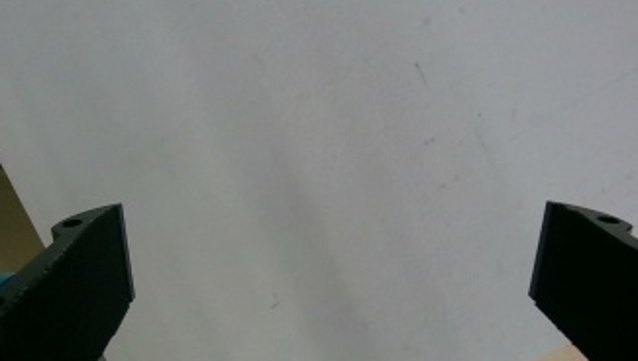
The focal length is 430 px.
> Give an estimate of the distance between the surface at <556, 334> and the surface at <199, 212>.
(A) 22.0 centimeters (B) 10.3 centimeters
A
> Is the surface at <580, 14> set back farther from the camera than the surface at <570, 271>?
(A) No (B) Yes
B
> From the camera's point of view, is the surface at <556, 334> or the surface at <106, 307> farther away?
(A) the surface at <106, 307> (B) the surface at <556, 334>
B
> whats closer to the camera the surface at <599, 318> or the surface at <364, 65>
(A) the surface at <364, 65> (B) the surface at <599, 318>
B
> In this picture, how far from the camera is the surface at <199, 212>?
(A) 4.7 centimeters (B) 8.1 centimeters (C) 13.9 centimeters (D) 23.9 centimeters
D
